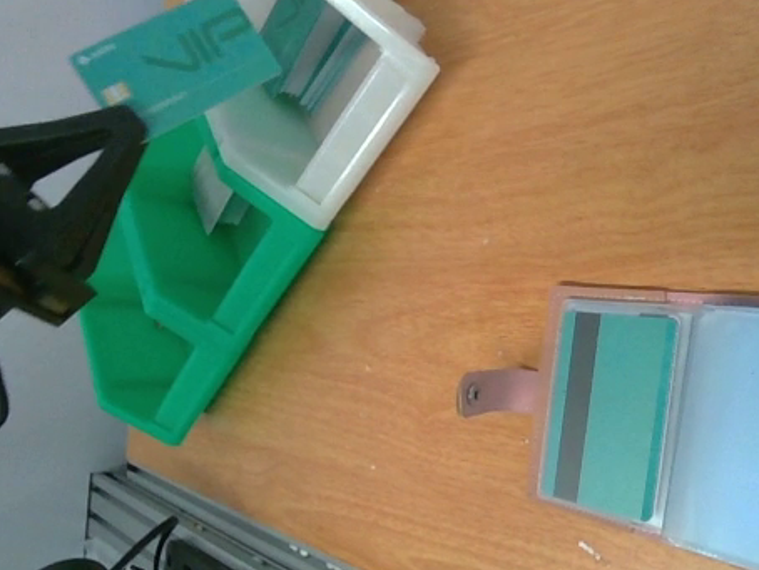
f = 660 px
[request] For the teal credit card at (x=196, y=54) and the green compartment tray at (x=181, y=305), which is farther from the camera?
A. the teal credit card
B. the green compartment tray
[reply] B
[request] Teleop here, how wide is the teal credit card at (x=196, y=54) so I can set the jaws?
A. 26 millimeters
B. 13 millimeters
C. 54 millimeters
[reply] C
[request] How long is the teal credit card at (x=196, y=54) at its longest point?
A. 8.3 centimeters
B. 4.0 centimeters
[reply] A
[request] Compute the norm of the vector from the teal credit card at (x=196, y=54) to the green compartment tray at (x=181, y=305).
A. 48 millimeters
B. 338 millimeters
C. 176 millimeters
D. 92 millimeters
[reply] C
